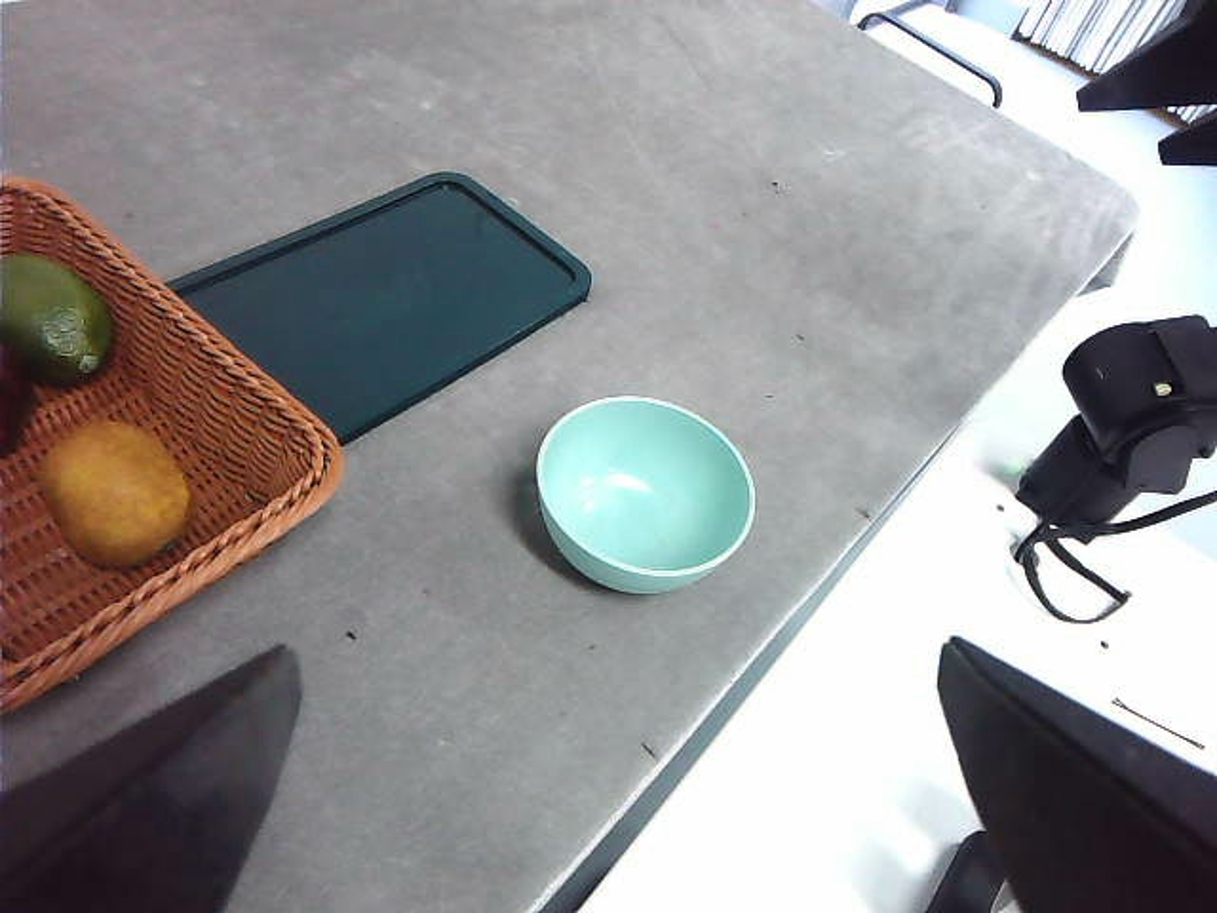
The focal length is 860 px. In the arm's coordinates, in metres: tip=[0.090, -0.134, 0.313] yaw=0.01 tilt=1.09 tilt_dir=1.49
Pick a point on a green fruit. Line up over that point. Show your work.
Green fruit: at (52, 316)
Where the gripper would land: below the image
Offset right in the image ~ -0.257 m
Offset up in the image ~ 0.288 m
Image right, in the arm's axes = (cos(yaw), sin(yaw)) = (cos(0.01), sin(0.01)) = (1.000, 0.010)
Image up, in the arm's axes = (-sin(yaw), cos(yaw)) = (-0.010, 1.000)
Move = offset right * image right + offset up * image up = -0.257 * (1.000, 0.010) + 0.288 * (-0.010, 1.000) = (-0.260, 0.285) m
Target = tip + move = (0.090, -0.134) + (-0.260, 0.285) = (-0.170, 0.151) m
Length of the move = sqrt((-0.260)**2 + 0.285**2) = 0.386 m
Already lined up (within 0.02 m)? 0.386 >= 0.02, so no
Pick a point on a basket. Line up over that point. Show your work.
Basket: at (288, 478)
Where the gripper would land: below the image
Offset right in the image ~ -0.129 m
Offset up in the image ~ 0.220 m
Image right, in the arm's axes = (cos(yaw), sin(yaw)) = (cos(0.01), sin(0.01)) = (1.000, 0.010)
Image up, in the arm's axes = (-sin(yaw), cos(yaw)) = (-0.010, 1.000)
Move = offset right * image right + offset up * image up = -0.129 * (1.000, 0.010) + 0.220 * (-0.010, 1.000) = (-0.131, 0.219) m
Target = tip + move = (0.090, -0.134) + (-0.131, 0.219) = (-0.041, 0.085) m
Length of the move = sqrt((-0.131)**2 + 0.219**2) = 0.255 m
Already lined up (within 0.02 m)? 0.255 >= 0.02, so no
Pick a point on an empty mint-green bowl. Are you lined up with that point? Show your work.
Empty mint-green bowl: at (645, 491)
Where the gripper would land: below the image
Offset right in the image ~ 0.061 m
Offset up in the image ~ 0.270 m
Image right, in the arm's axes = (cos(yaw), sin(yaw)) = (cos(0.01), sin(0.01)) = (1.000, 0.010)
Image up, in the arm's axes = (-sin(yaw), cos(yaw)) = (-0.010, 1.000)
Move = offset right * image right + offset up * image up = 0.061 * (1.000, 0.010) + 0.270 * (-0.010, 1.000) = (0.058, 0.271) m
Target = tip + move = (0.090, -0.134) + (0.058, 0.271) = (0.148, 0.137) m
Length of the move = sqrt(0.058**2 + 0.271**2) = 0.277 m
Lined up (within 0.02 m)? 0.277 >= 0.02, so no
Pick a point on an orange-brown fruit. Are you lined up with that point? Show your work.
Orange-brown fruit: at (115, 491)
Where the gripper would land: below the image
Offset right in the image ~ -0.195 m
Offset up in the image ~ 0.191 m
Image right, in the arm's axes = (cos(yaw), sin(yaw)) = (cos(0.01), sin(0.01)) = (1.000, 0.010)
Image up, in the arm's axes = (-sin(yaw), cos(yaw)) = (-0.010, 1.000)
Move = offset right * image right + offset up * image up = -0.195 * (1.000, 0.010) + 0.191 * (-0.010, 1.000) = (-0.197, 0.189) m
Target = tip + move = (0.090, -0.134) + (-0.197, 0.189) = (-0.107, 0.055) m
Length of the move = sqrt((-0.197)**2 + 0.189**2) = 0.273 m
Lined up (within 0.02 m)? 0.273 >= 0.02, so no
